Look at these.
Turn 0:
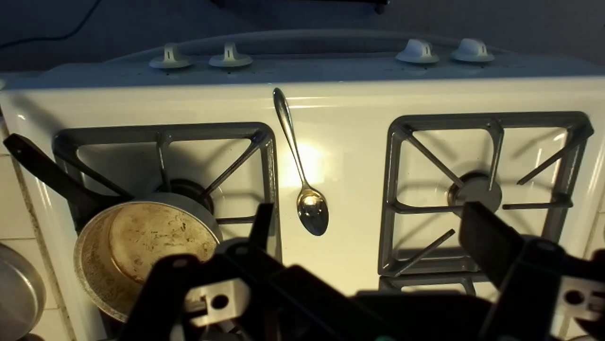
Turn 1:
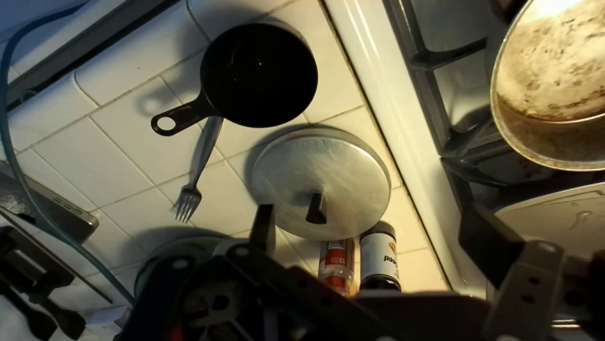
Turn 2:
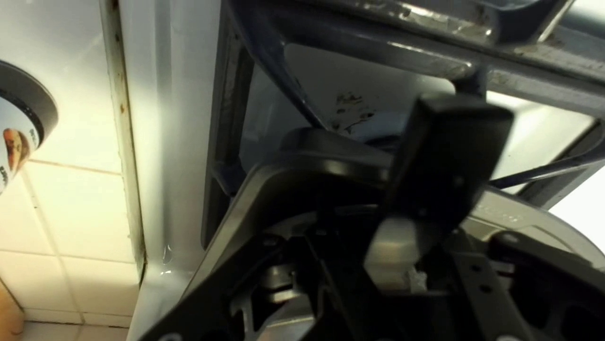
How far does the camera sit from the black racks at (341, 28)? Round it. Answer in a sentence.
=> The z-distance from the camera to the black racks at (341, 28) is 16 cm.
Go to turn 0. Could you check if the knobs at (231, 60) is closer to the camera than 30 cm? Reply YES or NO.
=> NO
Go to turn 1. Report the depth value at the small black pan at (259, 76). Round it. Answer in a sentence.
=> From where the picture was taken, the small black pan at (259, 76) is about 32 cm away.
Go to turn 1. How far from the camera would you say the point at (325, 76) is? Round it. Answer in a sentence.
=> The distance between the camera and the point at (325, 76) comes out to 33 cm.
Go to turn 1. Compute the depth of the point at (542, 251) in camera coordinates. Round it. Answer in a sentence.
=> In camera coordinates, the point at (542, 251) has a depth of 11 cm.
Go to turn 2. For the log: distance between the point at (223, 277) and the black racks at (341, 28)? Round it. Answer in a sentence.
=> The vector from the point at (223, 277) to the black racks at (341, 28) has a length of 12 cm.
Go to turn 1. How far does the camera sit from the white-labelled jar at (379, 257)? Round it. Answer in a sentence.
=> Measured from the camera, the white-labelled jar at (379, 257) is 39 cm away.
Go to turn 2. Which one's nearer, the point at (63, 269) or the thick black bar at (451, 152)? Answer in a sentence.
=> Of the point at (63, 269) and the thick black bar at (451, 152), the camera is closer to the thick black bar at (451, 152).
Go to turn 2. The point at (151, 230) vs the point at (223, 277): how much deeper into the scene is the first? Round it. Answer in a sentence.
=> Along the viewing axis, the point at (151, 230) lies beyond the point at (223, 277) by 19 cm.
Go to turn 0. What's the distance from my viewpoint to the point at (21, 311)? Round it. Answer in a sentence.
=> Judging by eye, the point at (21, 311) is 45 cm from the camera.
